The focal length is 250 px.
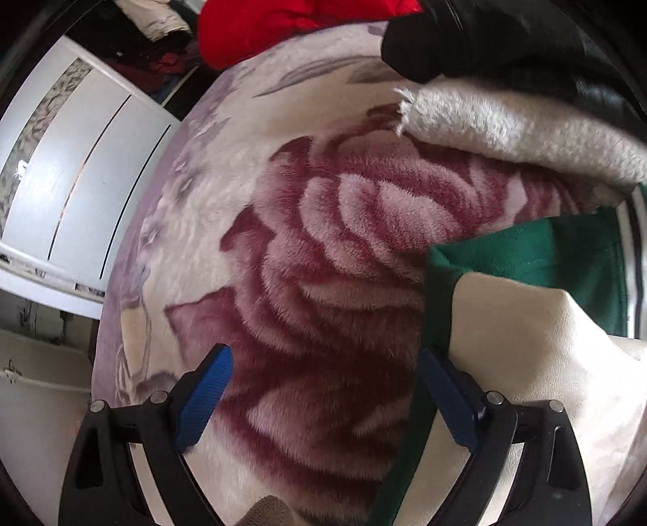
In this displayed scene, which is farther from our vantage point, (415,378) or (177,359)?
(177,359)

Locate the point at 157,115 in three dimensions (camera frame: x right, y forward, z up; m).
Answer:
(-0.740, 0.756, 0.700)

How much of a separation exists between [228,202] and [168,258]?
0.419ft

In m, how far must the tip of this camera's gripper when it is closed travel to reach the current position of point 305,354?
0.055

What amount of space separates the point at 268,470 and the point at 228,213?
0.876 ft

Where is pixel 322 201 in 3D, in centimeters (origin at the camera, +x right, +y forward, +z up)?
(-0.1, 21.6, 6.3)

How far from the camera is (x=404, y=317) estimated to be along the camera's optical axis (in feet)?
0.520

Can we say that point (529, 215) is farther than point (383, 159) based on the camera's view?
No

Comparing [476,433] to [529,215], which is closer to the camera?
[476,433]

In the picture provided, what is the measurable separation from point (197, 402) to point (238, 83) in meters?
0.653

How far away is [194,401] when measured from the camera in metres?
0.070

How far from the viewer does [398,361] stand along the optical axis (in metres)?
0.150

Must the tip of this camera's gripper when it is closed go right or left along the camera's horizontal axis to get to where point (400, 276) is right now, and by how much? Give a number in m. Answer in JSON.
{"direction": "right", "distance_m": 0.053}

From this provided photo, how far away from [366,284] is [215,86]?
75.0 centimetres

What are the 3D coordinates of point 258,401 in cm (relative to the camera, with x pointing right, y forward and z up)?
(-5.3, 17.8, -10.5)

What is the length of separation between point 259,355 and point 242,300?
54 mm

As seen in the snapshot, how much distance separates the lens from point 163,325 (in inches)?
10.37

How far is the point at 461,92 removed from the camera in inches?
5.20

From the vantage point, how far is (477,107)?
12.9 cm

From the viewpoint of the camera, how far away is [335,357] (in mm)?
169

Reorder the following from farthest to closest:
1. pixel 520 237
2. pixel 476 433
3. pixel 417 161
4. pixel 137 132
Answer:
pixel 137 132
pixel 417 161
pixel 520 237
pixel 476 433

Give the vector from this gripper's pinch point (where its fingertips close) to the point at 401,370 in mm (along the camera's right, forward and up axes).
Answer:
(51, 17, -28)

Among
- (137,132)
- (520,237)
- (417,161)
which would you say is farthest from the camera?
(137,132)

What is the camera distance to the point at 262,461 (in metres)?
0.157

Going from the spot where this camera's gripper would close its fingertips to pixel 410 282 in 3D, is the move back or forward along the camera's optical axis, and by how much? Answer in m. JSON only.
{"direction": "forward", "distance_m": 0.033}

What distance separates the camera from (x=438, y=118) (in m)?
0.148

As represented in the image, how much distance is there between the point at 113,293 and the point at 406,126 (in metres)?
0.588
